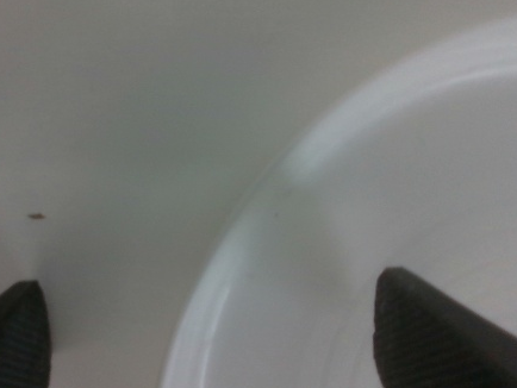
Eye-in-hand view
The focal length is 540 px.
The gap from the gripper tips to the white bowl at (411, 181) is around 0.059 m.
